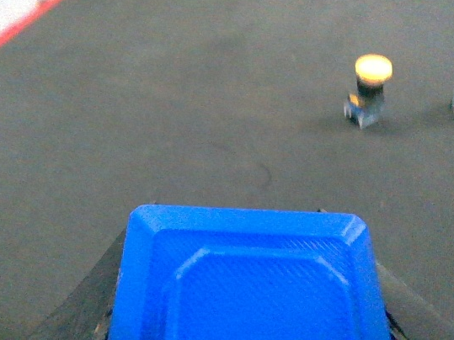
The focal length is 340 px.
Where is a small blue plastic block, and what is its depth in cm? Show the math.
Position in the image: (207, 273)
Opposite edges: (120, 272), (376, 272)
Apparent size = 376 - 120 = 256 px
True size ≈ 4.8 cm
Distance = focal length × true size / apparent size = 340 × 4.8 / 256 = 6.4 cm
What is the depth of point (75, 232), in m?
0.373
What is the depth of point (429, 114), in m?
0.443
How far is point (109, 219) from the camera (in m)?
0.380
